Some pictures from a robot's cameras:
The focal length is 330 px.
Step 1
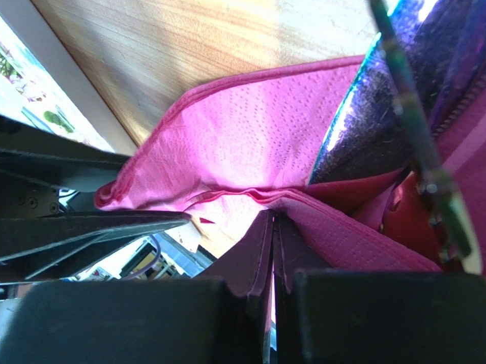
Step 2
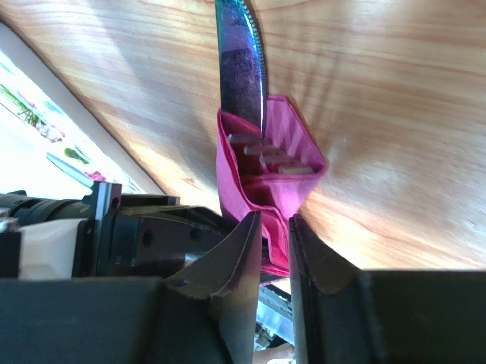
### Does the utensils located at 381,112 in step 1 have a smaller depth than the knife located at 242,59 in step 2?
yes

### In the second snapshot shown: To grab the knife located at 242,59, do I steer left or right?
left

